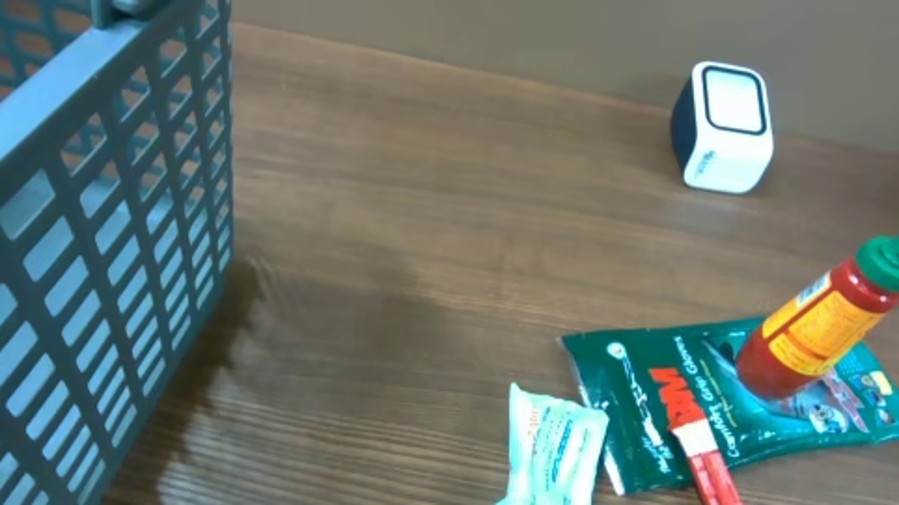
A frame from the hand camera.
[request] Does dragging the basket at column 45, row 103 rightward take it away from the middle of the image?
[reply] no
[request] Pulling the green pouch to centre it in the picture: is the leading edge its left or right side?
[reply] left
